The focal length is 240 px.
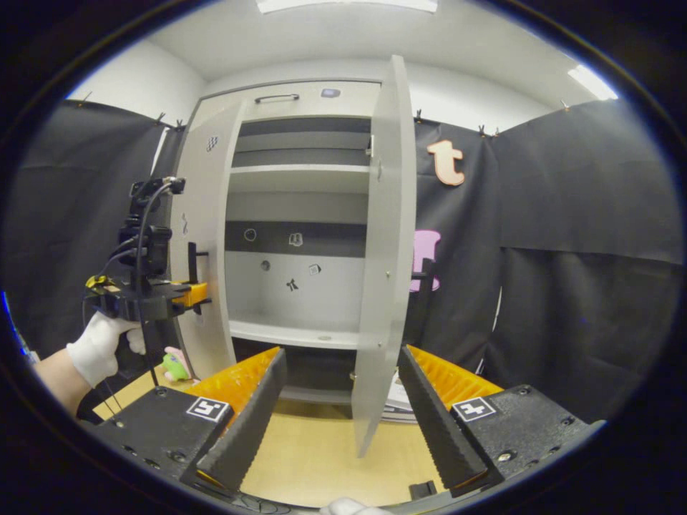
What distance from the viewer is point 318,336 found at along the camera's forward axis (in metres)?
0.581

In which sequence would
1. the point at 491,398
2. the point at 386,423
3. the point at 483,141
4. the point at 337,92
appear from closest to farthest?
1. the point at 491,398
2. the point at 337,92
3. the point at 386,423
4. the point at 483,141

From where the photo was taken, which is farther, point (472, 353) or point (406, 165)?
point (472, 353)

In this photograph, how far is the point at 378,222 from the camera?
0.321 m

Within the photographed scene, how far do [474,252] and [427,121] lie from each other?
0.784m

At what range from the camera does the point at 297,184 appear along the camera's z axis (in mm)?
592

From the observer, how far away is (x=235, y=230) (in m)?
0.752

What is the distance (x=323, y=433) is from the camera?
505 mm

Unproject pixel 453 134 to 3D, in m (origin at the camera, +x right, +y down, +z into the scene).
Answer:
(0.567, -0.725, 0.925)

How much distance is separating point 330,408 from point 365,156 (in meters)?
0.985

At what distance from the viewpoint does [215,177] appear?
0.324 metres

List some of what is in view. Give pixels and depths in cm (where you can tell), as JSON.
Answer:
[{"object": "tabletop", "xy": [310, 457]}, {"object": "shoe cabinet", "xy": [299, 215], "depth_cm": 74.3}]

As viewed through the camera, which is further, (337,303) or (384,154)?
(337,303)

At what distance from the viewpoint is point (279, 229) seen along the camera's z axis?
75.2 centimetres

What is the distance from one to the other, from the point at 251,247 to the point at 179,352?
52.8cm

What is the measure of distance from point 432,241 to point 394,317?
81.3cm

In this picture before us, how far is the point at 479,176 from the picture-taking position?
92.6 cm

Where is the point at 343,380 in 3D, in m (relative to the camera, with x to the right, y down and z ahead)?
(0.003, 0.468, 0.668)
